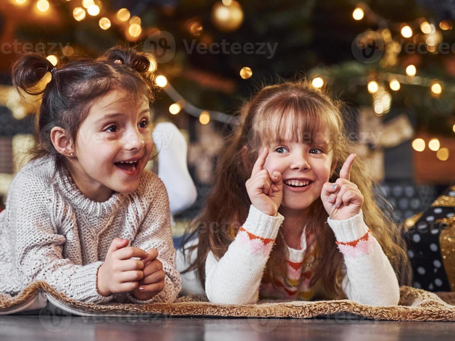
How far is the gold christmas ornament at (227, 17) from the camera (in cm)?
271.5
